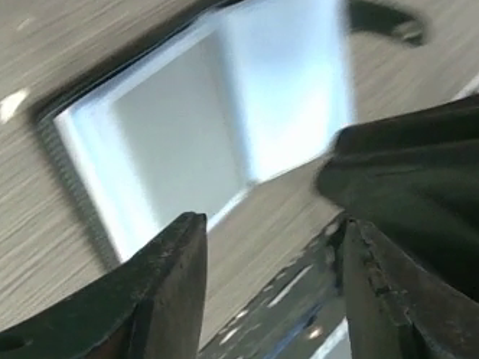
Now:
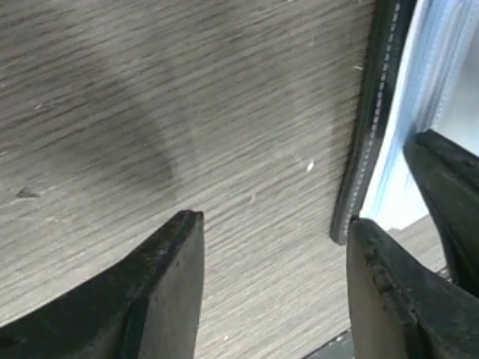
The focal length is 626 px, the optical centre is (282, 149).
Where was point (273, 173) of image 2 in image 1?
[53, 238]
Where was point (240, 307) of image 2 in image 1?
hidden
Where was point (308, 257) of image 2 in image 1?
hidden
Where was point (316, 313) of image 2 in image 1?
hidden
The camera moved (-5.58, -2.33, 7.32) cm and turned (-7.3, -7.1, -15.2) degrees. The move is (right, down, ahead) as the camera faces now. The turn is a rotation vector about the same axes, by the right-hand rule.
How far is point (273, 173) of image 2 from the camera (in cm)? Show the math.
Match in image 1: (53, 238)
Lens distortion: small
With the camera's turn undone = (53, 238) rotated by (7.3, 7.1, 15.2) degrees = (133, 106)
Parallax in x = 133 - 273 = -140 px
Pixels from centre = 133 - 282 = -149 px
Depth = (focal length * move right - pixels from centre * move ahead) / parallax = (626 * (-5.58) - (-149) * 7.32) / (-140) = (-3493.08 - (-1090.68)) / (-140) = -2402.4 / (-140) = 17.2 cm
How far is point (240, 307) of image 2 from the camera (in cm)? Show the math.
Match in image 1: hidden, so can't triangulate
Depth ~ 21.0 cm
